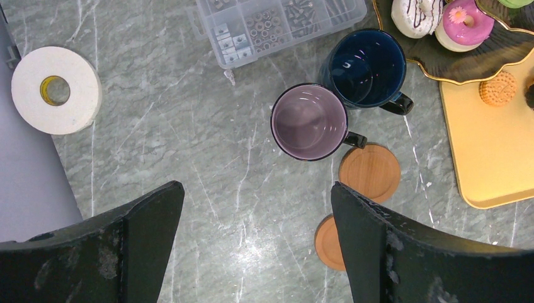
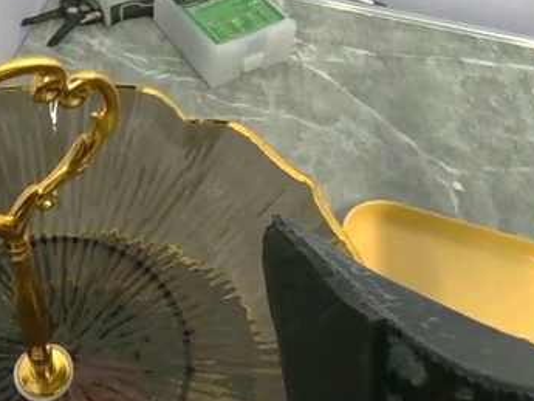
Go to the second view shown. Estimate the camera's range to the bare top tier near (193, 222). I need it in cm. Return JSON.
{"result_cm": 21.0}
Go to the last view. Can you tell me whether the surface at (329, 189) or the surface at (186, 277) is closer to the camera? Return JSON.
{"result": "surface at (186, 277)"}
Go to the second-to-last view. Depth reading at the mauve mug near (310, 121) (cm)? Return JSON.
{"result_cm": 39.2}
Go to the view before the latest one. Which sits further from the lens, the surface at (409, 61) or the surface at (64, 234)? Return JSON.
{"result": "surface at (409, 61)"}
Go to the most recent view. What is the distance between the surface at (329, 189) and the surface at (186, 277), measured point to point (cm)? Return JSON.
{"result_cm": 35.1}
